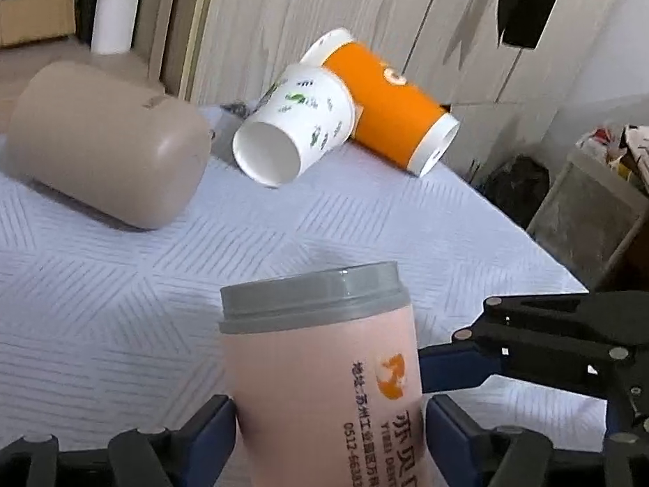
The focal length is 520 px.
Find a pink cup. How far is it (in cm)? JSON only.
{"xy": [327, 404], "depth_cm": 13.2}
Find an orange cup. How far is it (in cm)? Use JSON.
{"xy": [390, 104], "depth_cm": 40.7}
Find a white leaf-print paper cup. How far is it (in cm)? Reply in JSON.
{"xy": [292, 132], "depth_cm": 32.8}
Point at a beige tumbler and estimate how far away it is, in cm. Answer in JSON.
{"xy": [104, 153], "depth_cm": 24.6}
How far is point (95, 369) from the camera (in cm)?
21.6
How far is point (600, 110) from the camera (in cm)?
124.0
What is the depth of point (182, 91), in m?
0.63
